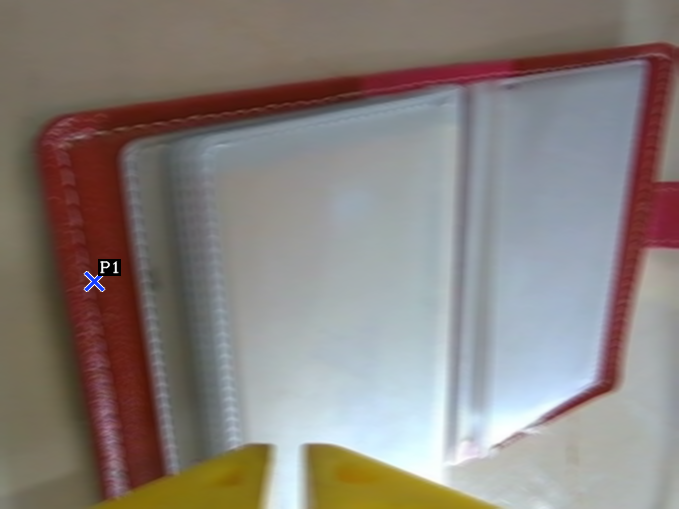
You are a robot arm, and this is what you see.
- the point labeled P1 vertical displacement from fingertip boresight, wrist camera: Up 2.9 cm.
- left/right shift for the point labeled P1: Left 2.9 cm.
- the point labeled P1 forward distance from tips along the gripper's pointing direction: 1.0 cm.
